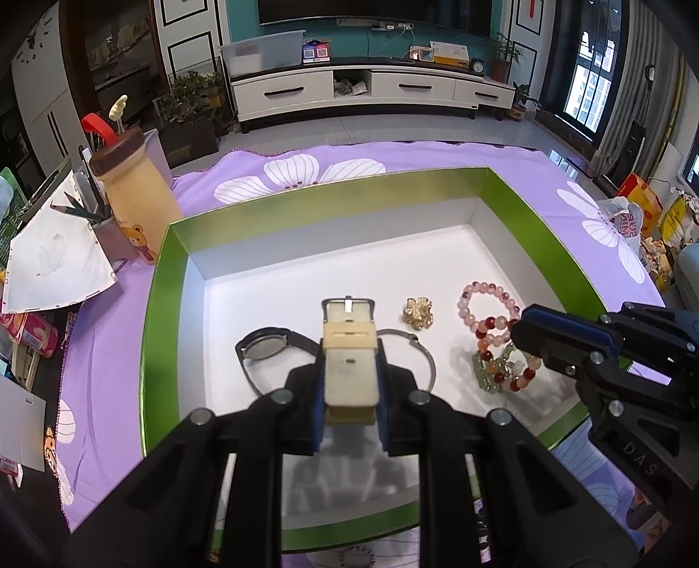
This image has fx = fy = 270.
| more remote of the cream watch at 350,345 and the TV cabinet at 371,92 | the TV cabinet |
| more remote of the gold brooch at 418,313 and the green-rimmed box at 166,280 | the gold brooch |
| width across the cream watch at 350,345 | 2.0 cm |
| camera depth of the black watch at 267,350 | 17.1 cm |
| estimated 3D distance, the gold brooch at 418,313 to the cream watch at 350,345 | 9.7 cm |
